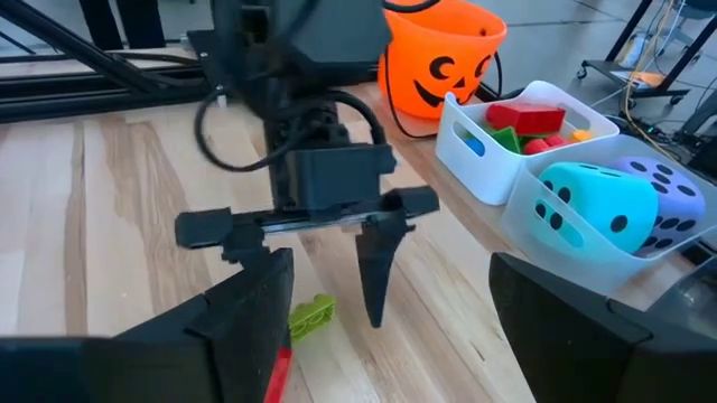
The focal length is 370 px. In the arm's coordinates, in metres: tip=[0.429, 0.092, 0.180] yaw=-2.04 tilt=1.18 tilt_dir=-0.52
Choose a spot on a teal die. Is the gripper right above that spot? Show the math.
Teal die: at (611, 196)
Spot straight below the gripper: below the image
Gap right in the image ≈ 0.228 m
Gap up in the image ≈ 0.173 m
Image right, in the arm's axes = (cos(yaw), sin(yaw)) = (cos(-2.04), sin(-2.04)) = (-0.452, -0.892)
Image up, in the arm's axes = (-sin(yaw), cos(yaw)) = (0.892, -0.452)
Move = gap right · image right + gap up · image up = 0.228 · (-0.452, -0.892) + 0.173 · (0.892, -0.452) = (0.051, -0.282) m
Target = tip + move = (0.429, 0.092) + (0.051, -0.282) = (0.480, -0.190) m
Distance to move = √(0.051² + (-0.282)²) = 0.287 m
Lined up (within 0.02 m)? 0.287 ≥ 0.02, so no
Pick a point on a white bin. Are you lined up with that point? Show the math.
White bin: at (598, 266)
Spot straight below the gripper: below the image
Gap right in the image ≈ 0.219 m
Gap up in the image ≈ 0.128 m
Image right, in the arm's axes = (cos(yaw), sin(yaw)) = (cos(-2.04), sin(-2.04)) = (-0.452, -0.892)
Image up, in the arm's axes = (-sin(yaw), cos(yaw)) = (0.892, -0.452)
Move = gap right · image right + gap up · image up = 0.219 · (-0.452, -0.892) + 0.128 · (0.892, -0.452) = (0.015, -0.253) m
Target = tip + move = (0.429, 0.092) + (0.015, -0.253) = (0.444, -0.161) m
Distance to move = √(0.015² + (-0.253)²) = 0.253 m
Lined up (within 0.02 m)? 0.253 ≥ 0.02, so no
